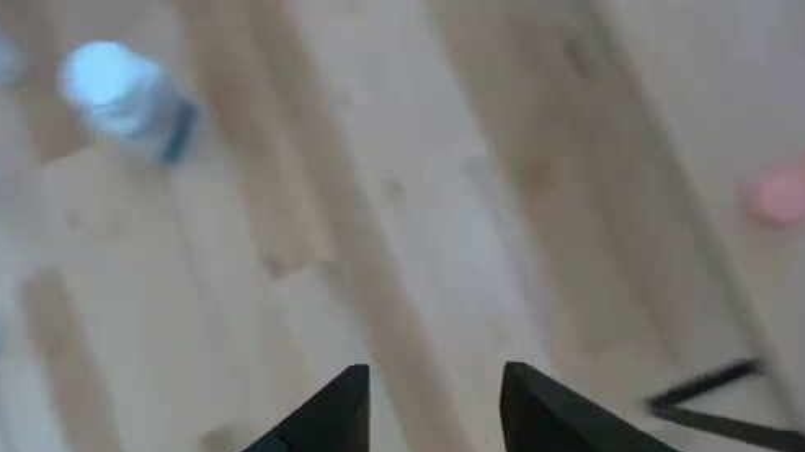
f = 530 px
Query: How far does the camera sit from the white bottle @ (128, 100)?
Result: Approximately 30.3 centimeters.
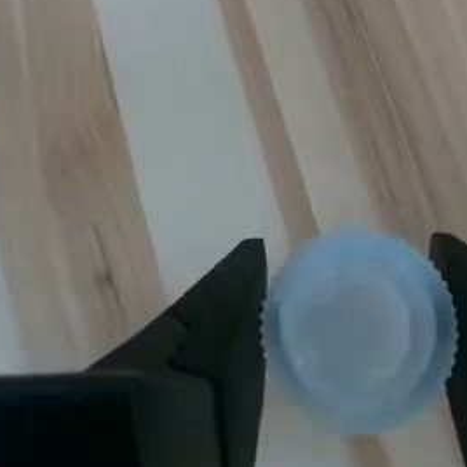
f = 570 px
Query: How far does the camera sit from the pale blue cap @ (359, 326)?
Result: Approximately 8.6 centimeters.
